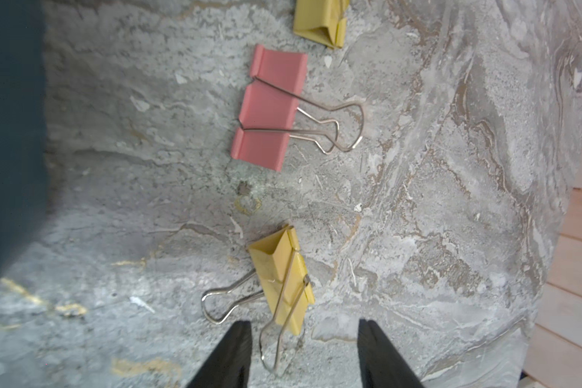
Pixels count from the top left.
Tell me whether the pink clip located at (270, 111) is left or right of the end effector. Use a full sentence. The lateral correction needed for the pink clip located at (270, 111) is to the left.
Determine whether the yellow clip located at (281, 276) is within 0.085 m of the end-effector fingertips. yes
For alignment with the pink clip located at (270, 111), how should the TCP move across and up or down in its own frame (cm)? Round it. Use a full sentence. The alignment correction needed for the pink clip located at (270, 111) in the gripper's own frame is 2 cm left and 7 cm up.
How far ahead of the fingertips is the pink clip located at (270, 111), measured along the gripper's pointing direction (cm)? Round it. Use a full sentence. Along the tool axis, the pink clip located at (270, 111) sits beyond the tool tip by 6 cm.
